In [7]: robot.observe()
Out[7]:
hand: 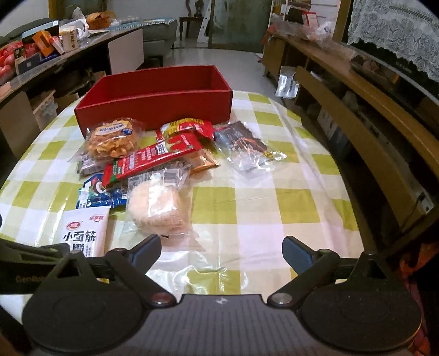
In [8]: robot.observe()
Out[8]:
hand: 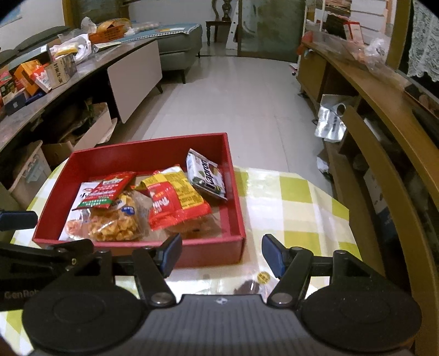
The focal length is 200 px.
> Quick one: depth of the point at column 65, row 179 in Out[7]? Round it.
About 10 inches from the camera.
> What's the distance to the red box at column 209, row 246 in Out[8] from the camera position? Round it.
About 8 inches.
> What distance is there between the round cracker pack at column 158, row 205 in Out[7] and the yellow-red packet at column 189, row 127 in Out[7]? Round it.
Close to 6 inches.
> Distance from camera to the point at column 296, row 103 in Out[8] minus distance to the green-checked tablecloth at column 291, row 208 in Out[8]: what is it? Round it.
33 inches farther.
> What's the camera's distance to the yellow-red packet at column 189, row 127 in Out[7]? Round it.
Estimated at 12 inches.
